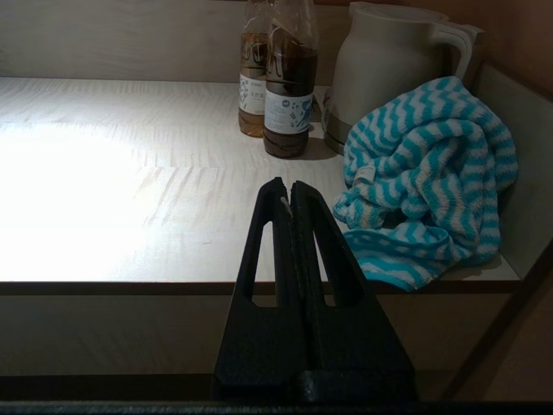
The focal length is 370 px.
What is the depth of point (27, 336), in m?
0.38
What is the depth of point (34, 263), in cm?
35.4
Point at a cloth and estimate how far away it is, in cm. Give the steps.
Position in the image: (431, 157)
Edges: (347, 225), (513, 144)
Span in pixels = √((513 − 347)² + (225 − 144)²) = 185 px
Actual span ≈ 17.6 cm
Depth = focal length × actual span ÷ span in pixels = 370 × 17.6 ÷ 185 = 35.2 cm
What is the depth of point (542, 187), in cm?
33.9
